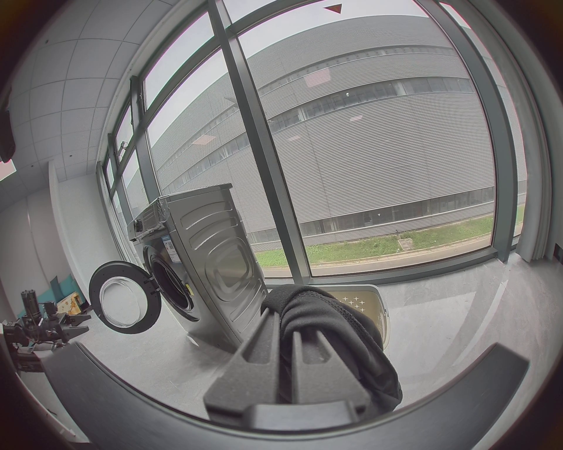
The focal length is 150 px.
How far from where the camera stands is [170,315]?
107.7cm

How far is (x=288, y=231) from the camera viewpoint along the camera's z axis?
87.1 centimetres

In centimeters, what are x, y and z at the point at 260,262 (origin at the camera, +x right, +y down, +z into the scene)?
(-16.3, 29.5, 117.6)

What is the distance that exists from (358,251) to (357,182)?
1.406 ft

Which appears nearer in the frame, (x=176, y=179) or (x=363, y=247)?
(x=363, y=247)

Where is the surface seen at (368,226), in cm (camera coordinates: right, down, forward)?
(51.0, 0.8, 82.2)

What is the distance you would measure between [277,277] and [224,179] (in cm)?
85.7

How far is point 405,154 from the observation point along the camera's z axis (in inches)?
24.35

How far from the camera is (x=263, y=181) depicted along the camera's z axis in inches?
31.99

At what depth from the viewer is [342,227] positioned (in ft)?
2.892

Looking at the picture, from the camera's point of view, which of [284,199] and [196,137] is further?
[196,137]

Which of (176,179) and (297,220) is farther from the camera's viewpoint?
(176,179)

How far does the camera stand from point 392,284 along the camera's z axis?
789 mm

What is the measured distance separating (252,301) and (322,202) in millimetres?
683

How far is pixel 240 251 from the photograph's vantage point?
0.748 meters

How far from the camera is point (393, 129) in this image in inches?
23.53

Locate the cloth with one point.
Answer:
(329,334)

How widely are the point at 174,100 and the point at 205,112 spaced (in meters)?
0.560
